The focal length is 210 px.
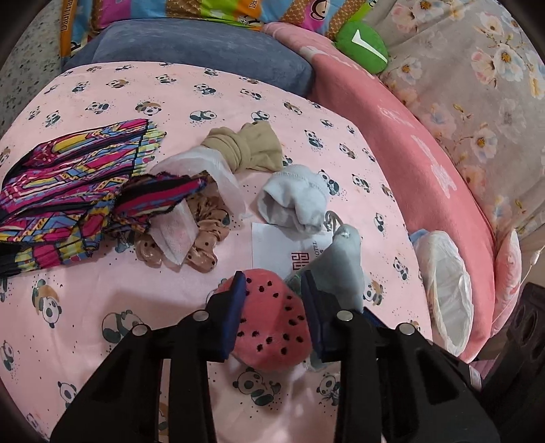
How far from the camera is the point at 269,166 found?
20.7 centimetres

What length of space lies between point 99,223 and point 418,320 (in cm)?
35.8

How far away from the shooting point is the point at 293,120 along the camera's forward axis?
11.63 inches

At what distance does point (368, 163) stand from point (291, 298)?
31.4cm

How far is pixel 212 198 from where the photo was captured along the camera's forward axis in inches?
5.98

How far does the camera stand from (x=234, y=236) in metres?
0.17

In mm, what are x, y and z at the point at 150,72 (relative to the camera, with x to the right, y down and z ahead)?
(-197, -239, 229)

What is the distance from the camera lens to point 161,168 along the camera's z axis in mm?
114

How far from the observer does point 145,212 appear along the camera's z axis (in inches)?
3.97

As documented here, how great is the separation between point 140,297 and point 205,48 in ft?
1.87

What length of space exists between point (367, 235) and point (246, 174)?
160 millimetres

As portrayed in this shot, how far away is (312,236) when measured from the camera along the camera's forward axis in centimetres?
19.9

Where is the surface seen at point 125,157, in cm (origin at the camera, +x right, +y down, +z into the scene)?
(-13.4, -5.8, 14.8)

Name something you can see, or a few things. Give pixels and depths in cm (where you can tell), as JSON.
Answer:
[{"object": "blue cushion", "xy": [191, 51], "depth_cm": 36.3}, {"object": "white sock", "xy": [293, 201], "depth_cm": 15.9}, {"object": "white-lined trash bin", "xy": [446, 290], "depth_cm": 36.1}, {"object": "tan knotted cloth", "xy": [249, 150], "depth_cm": 16.6}, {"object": "folded multicolour cloth", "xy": [68, 184]}, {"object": "pink panda sheet", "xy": [102, 290], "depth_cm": 10.3}]

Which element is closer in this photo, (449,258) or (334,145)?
(334,145)

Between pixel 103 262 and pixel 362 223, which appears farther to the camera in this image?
pixel 362 223

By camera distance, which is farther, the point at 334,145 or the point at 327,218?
the point at 334,145

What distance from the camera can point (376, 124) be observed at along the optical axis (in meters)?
0.49
